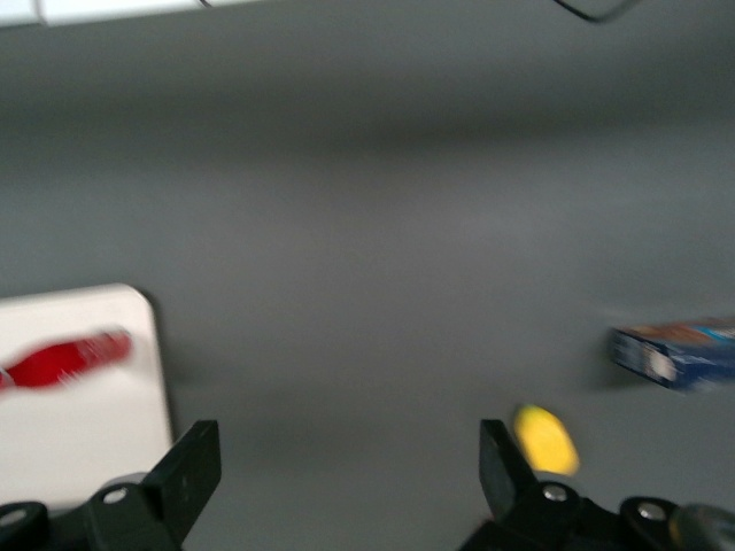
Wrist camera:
**Question:** The bottle, left of the hand or right of it?
**Answer:** left

**Question:** Give the along-axis distance from the fingertip plane to the bottle. Use inches.
**Answer:** ~10.2 inches

